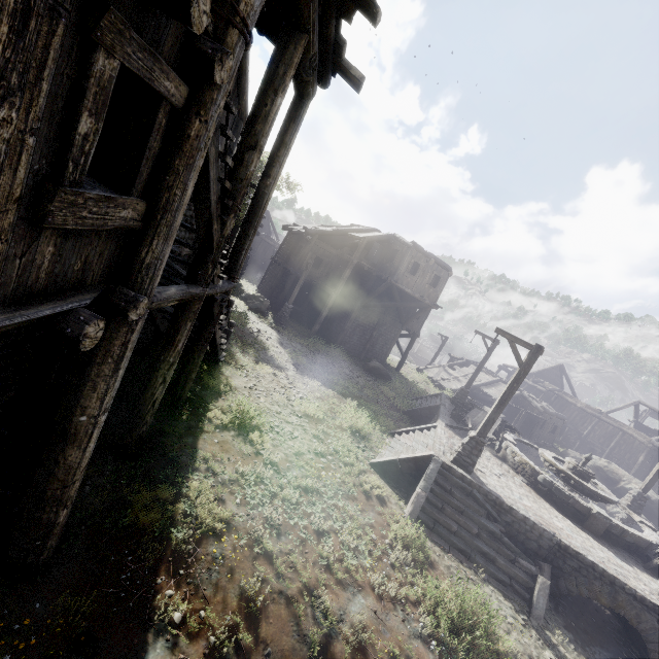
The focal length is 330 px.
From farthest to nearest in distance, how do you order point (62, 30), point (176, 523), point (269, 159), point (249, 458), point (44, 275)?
point (249, 458) → point (269, 159) → point (176, 523) → point (44, 275) → point (62, 30)

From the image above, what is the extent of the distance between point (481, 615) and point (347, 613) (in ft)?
11.1

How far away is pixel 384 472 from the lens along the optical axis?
11359 millimetres

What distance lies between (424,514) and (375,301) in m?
17.7

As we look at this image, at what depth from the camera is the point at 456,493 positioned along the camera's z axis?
10.1 meters

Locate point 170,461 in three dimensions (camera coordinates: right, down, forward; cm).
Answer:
(-349, 291, 724)

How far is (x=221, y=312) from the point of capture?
8.80 metres

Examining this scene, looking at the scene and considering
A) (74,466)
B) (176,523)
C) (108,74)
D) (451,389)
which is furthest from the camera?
(451,389)

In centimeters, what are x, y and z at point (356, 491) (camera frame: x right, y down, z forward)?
(80, 476, 968)

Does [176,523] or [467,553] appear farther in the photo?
[467,553]

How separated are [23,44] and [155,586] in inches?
260

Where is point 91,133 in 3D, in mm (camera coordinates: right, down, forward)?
(-1778, -1463, 2457)

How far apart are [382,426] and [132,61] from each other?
571 inches

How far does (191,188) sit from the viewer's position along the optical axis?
399 centimetres

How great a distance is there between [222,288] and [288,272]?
778 inches

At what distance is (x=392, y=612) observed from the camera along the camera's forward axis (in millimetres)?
6535

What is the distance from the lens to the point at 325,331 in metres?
27.6

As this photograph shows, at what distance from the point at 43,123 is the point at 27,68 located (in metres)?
0.39

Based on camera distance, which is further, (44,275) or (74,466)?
(74,466)

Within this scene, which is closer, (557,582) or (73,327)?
(73,327)

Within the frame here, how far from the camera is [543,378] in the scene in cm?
4500

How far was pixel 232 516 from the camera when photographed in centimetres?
674

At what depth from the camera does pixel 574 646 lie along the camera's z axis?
823 centimetres
